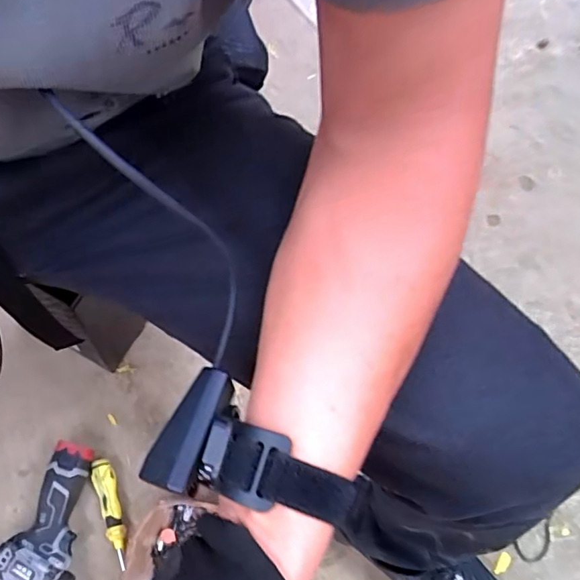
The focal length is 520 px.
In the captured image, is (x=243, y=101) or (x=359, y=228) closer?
(x=359, y=228)

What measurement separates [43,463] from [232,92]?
0.543m

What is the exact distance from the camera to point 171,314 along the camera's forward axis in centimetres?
36.9

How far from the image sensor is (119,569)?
61.5cm

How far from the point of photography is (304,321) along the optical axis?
24.3 centimetres

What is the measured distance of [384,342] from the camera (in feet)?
0.794

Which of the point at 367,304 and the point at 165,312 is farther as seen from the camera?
the point at 165,312

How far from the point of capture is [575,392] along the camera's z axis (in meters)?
0.296

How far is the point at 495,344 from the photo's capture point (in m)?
0.303

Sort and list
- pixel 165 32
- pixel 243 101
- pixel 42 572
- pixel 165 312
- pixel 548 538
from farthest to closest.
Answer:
pixel 548 538 → pixel 42 572 → pixel 243 101 → pixel 165 312 → pixel 165 32

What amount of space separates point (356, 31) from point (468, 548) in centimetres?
38.9

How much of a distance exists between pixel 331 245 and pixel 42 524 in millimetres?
568

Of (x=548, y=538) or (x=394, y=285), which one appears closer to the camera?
(x=394, y=285)

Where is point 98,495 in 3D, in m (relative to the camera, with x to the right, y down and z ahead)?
(-0.261, 0.279, 0.638)

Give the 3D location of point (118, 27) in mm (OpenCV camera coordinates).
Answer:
(-72, -102, 226)

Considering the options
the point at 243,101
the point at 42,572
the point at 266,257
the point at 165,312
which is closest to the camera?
the point at 266,257

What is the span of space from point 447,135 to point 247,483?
170 mm

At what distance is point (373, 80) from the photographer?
0.252 meters

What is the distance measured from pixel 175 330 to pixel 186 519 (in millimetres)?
404

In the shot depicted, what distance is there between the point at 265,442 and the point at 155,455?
0.069 meters

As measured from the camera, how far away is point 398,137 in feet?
0.814

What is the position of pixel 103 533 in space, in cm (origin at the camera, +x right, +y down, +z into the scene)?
(-25.6, 33.3, 63.8)

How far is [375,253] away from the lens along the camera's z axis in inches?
9.58
